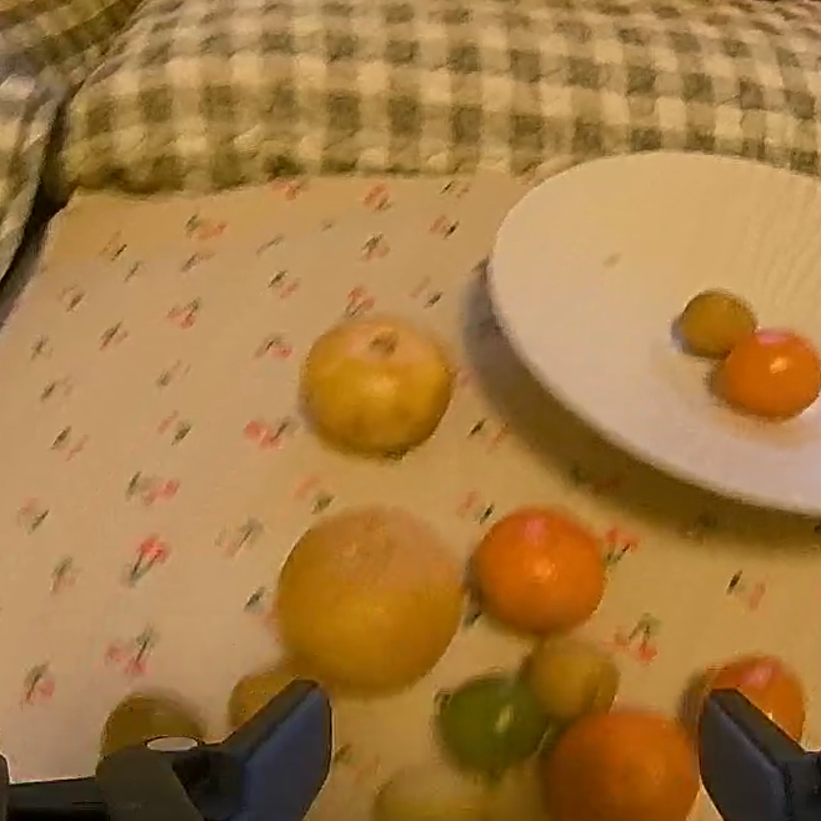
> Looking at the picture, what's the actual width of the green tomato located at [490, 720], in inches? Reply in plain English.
The green tomato located at [490, 720]: about 1.1 inches.
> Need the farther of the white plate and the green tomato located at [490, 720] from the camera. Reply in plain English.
Probably the white plate.
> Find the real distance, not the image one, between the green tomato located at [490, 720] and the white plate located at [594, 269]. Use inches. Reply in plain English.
7.9 inches or so.
